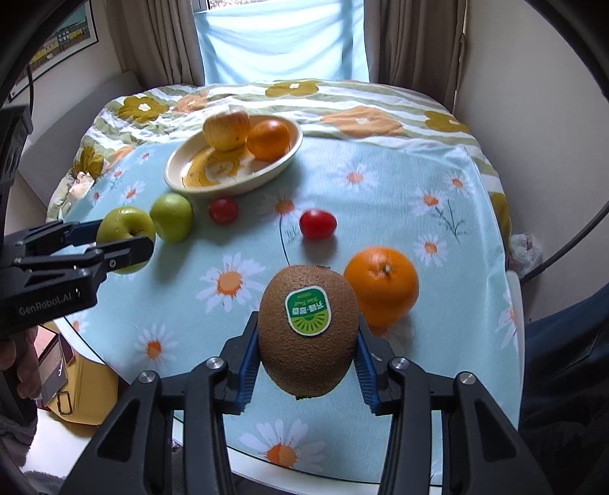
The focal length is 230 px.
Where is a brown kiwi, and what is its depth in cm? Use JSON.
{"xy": [308, 331], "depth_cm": 9.1}
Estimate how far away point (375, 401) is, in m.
0.065
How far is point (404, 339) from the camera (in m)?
0.172
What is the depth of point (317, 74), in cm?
115.7
